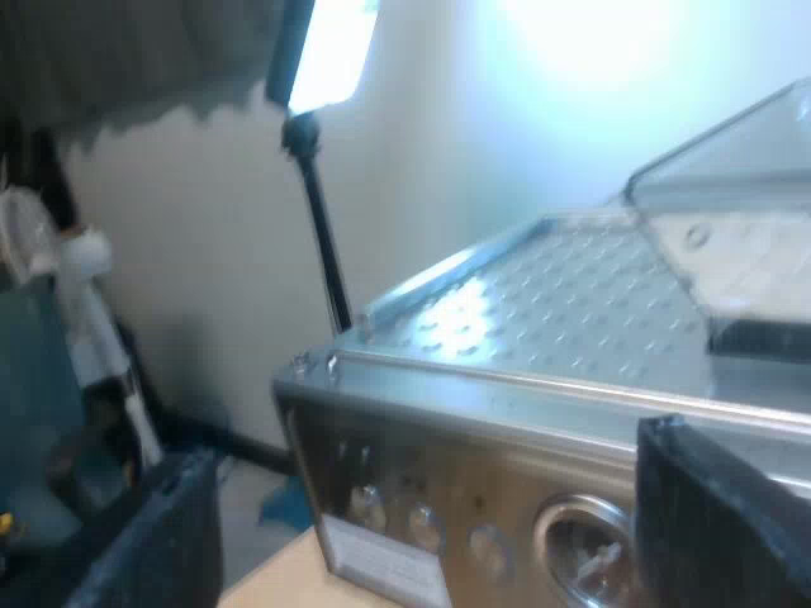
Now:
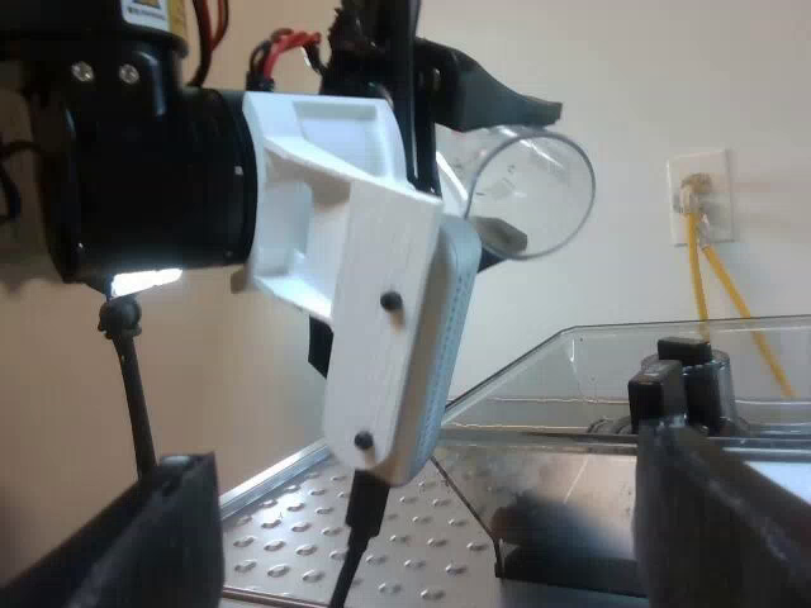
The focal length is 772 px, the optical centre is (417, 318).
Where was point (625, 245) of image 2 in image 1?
out of view
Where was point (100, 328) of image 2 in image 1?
[285, 145]
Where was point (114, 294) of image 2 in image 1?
[293, 111]
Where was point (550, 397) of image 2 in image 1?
[776, 162]
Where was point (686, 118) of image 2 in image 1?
out of view
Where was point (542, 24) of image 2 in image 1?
out of view
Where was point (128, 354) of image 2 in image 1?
[311, 171]
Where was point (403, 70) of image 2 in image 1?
out of view
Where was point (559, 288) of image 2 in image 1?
[770, 72]
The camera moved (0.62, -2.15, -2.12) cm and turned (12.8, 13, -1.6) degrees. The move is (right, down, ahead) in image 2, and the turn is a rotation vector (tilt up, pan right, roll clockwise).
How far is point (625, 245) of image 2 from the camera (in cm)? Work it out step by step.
Match in image 1: out of view, so can't triangulate
Depth ≈ 107.9 cm
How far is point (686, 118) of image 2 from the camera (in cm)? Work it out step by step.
Match in image 1: out of view, so can't triangulate
Depth ≈ 101.6 cm
